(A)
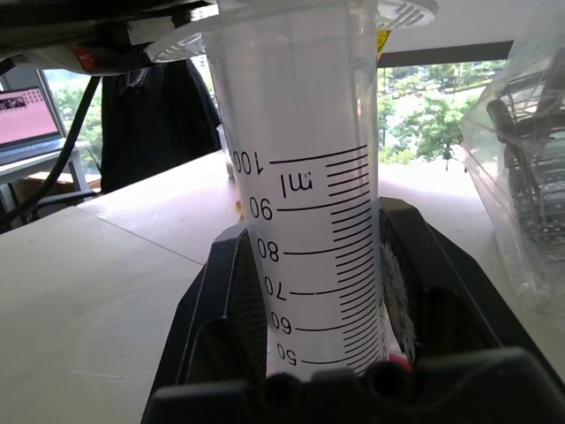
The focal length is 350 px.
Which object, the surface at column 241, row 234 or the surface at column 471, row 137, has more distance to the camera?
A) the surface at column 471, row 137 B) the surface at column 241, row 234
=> A
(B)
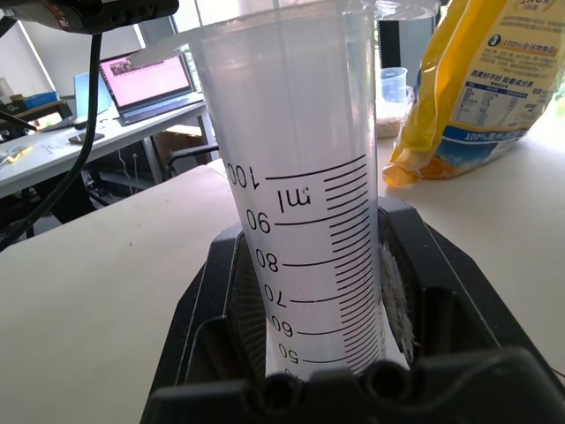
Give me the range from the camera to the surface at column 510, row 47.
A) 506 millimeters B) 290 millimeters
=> B
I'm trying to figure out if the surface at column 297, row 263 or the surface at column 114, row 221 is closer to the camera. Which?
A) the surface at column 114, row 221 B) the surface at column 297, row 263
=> B
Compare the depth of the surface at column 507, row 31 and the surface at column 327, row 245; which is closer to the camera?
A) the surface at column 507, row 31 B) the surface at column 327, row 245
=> B
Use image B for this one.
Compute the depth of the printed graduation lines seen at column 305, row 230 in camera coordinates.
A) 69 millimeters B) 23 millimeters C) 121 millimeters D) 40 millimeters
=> A
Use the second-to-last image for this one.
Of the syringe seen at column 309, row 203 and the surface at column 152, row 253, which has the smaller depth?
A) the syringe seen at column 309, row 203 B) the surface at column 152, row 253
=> A
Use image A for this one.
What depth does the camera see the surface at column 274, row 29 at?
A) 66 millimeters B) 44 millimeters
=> A
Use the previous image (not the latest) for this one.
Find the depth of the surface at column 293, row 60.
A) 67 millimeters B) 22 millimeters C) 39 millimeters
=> A
